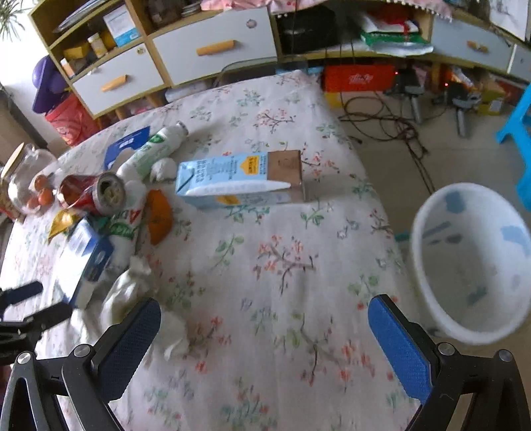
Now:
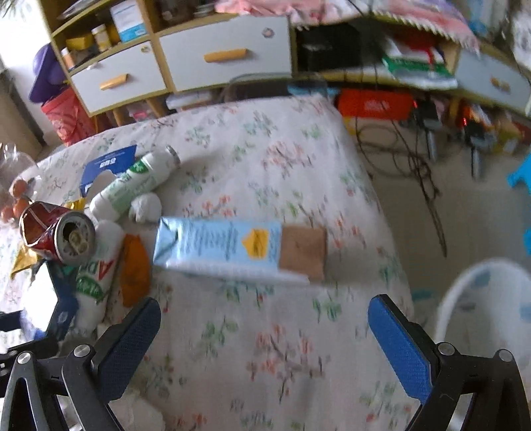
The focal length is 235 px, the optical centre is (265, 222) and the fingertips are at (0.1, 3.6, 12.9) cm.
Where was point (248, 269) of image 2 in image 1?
[245, 183]
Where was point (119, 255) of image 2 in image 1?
[145, 206]
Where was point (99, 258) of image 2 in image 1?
[129, 207]
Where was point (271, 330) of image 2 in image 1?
[270, 238]
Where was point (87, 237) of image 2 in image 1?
[118, 193]
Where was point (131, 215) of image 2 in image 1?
[152, 176]
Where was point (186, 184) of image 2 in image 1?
[195, 148]
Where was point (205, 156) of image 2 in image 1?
[208, 127]
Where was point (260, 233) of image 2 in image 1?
[252, 158]
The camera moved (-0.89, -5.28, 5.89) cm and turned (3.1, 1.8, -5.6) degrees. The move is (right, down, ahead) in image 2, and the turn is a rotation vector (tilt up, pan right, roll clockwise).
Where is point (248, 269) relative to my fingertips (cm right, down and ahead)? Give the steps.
Match in image 1: (245, 183)
Lens distortion: small
Corrected for the turn = (245, 183) rotated by (-3.1, -1.8, 5.6) degrees = (241, 194)
Parallax in y = 194 - 269 = -75 px
Pixels from centre = 194 - 222 = -28 px
Depth = (focal length * move down - pixels from centre * move ahead) / parallax = (235 * (-5.28) - (-28) * 5.89) / (-75) = (-1240.8 - (-164.92)) / (-75) = -1075.88 / (-75) = 14.3 cm
Right of the camera = (x - centre x) * depth / focal length = (248 - 265) * 14.3 / 235 = -1.0 cm
Down from the camera = (y - centre y) * depth / focal length = (269 - 222) * 14.3 / 235 = 2.9 cm
Offset = (right, down, depth) - fingertips = (-1.0, 2.9, 14.3) - (0.1, 3.6, 12.9) = (-1.1, -0.7, 1.4) cm
Would closing now pinch that exact spot? no
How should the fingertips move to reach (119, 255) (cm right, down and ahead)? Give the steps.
Match in image 1: (145, 206)
Lens distortion: too large to triangulate
Estimated depth: about 19.7 cm
Right of the camera: about -14.3 cm
Down from the camera: about 3.3 cm
Offset = (right, down, depth) - fingertips = (-14.3, 3.3, 19.7) - (0.1, 3.6, 12.9) = (-14.4, -0.3, 6.8) cm
Would closing now pinch that exact spot? no
